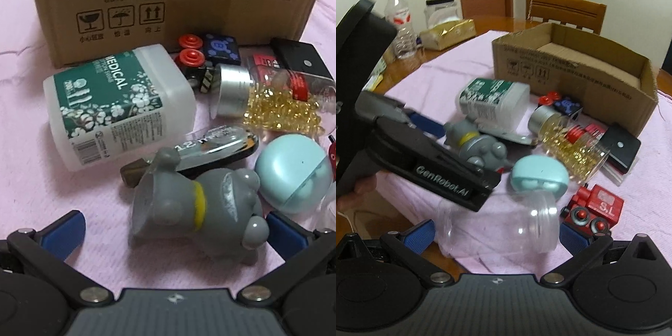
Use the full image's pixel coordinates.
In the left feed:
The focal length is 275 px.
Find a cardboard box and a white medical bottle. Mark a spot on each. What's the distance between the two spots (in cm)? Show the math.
Cardboard box: at (171, 7), depth ≈ 19.6 cm
White medical bottle: at (120, 107), depth ≈ 14.3 cm
Difference in the image plane ≈ 9.2 cm
Depth difference = 19.6 - 14.3 = 5.3 cm
Distance = √(difference in the image plane² + depth difference²) = √(9.2² + 5.3²) = 10.6 cm
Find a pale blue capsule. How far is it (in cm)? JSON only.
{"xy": [293, 173], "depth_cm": 15.4}
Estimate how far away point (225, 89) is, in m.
0.17
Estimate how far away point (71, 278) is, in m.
0.07
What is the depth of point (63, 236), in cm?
11.7
